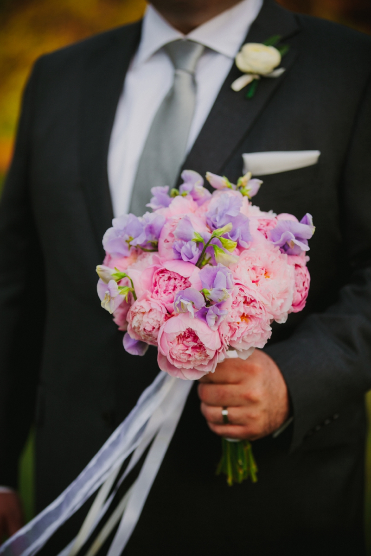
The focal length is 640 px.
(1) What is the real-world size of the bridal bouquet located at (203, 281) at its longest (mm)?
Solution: 306 millimetres
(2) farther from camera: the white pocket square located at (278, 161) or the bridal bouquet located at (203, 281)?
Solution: the white pocket square
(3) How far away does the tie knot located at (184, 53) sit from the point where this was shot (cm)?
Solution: 87.1 centimetres
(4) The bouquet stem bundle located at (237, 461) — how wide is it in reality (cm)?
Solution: 4.7 centimetres
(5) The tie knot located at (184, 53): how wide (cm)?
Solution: 4.1 centimetres
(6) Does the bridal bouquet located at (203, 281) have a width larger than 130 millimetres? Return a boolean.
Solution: true
